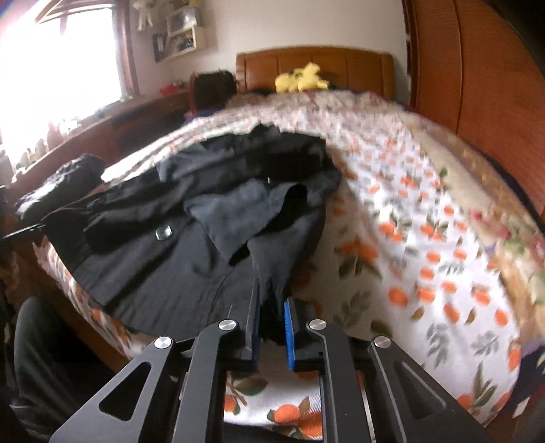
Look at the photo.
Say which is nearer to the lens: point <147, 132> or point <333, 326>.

point <333, 326>

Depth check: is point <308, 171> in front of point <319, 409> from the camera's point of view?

no

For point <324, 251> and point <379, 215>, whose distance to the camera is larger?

point <379, 215>

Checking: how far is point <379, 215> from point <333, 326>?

260 millimetres

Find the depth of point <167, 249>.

245 millimetres

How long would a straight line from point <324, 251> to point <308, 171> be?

219 millimetres

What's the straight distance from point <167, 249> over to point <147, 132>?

1625 millimetres

